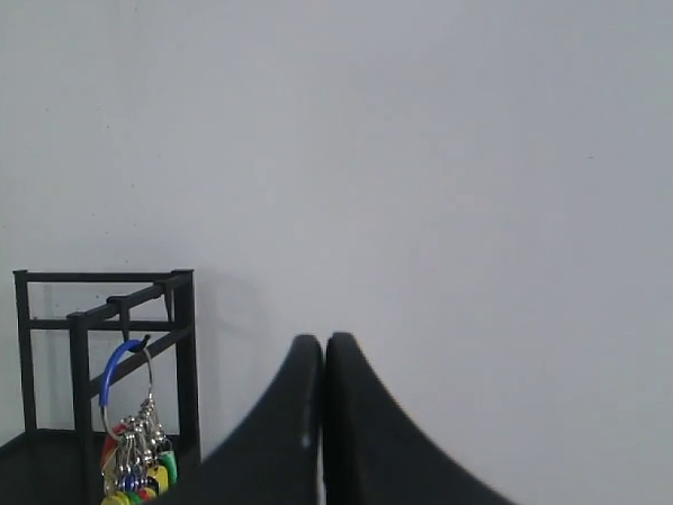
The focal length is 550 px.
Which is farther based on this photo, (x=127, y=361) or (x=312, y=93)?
(x=312, y=93)

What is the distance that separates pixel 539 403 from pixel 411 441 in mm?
634

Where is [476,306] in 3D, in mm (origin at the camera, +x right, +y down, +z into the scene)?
(162, 62, 648)

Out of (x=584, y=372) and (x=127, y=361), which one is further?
(x=584, y=372)

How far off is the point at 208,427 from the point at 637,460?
0.51 m

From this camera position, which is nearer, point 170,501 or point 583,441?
point 170,501

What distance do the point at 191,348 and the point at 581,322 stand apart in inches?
17.60

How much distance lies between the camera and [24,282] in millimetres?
701

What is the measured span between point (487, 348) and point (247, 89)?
0.41 meters

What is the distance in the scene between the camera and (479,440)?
0.67 meters

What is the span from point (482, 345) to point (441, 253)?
4.60 inches

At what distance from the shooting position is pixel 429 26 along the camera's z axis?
0.61m

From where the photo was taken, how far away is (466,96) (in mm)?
619

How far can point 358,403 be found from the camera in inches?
3.48

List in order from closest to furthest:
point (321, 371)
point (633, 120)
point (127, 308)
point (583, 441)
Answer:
1. point (321, 371)
2. point (127, 308)
3. point (633, 120)
4. point (583, 441)

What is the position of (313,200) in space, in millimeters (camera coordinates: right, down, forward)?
(-28, -62, 658)

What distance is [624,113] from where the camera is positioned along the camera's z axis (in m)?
0.60

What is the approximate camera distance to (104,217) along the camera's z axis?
700mm

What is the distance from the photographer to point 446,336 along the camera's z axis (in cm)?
65.8

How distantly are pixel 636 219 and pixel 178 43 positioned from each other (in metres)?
0.56

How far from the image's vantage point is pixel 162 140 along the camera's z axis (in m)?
0.68

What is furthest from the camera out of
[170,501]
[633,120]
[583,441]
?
[583,441]

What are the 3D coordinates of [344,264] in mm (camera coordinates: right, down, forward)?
(10, 15, 663)
